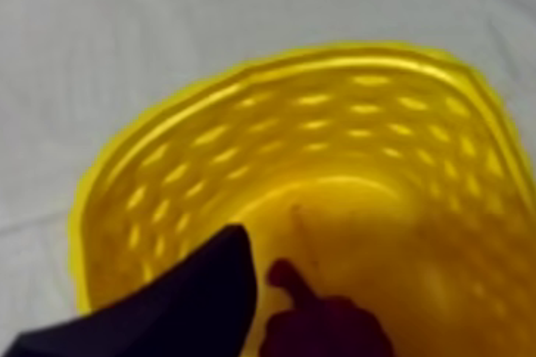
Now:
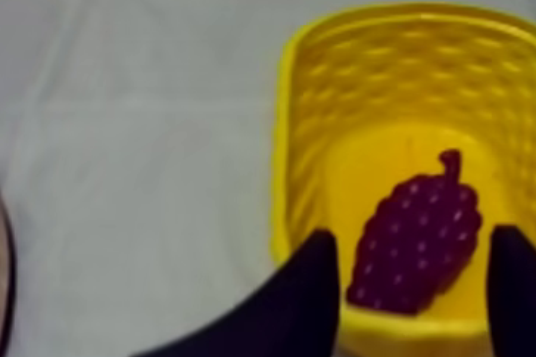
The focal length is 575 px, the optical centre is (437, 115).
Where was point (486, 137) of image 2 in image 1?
[400, 179]
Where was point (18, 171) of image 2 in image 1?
out of view
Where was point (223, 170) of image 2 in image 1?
hidden
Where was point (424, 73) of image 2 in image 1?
[288, 128]
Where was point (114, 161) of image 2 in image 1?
out of view
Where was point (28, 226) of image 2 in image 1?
out of view
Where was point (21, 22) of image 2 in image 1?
out of view
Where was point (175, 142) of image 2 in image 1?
[25, 276]
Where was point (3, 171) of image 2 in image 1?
out of view
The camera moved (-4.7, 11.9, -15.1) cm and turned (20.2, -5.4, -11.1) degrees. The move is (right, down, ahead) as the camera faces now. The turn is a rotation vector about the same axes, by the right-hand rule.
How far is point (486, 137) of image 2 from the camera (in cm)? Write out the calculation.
Same point in image 1: (400, 179)
Lens distortion: small
Without the rotation = (400, 179) rotated by (-20.2, 5.4, 11.1) degrees = (419, 396)
Parallax in y = 396 - 137 = 259 px
Pixels from centre = 396 - 115 = 281 px
Depth = (focal length * move down - pixels from centre * move ahead) / parallax = (575 * 11.9 - 281 * (-15.1)) / 259 = (6842.5 - (-4243.1)) / 259 = 11085.6 / 259 = 42.8 cm
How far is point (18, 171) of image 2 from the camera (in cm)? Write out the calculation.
Same point in image 1: out of view, so can't triangulate
Depth by eye: about 35.4 cm
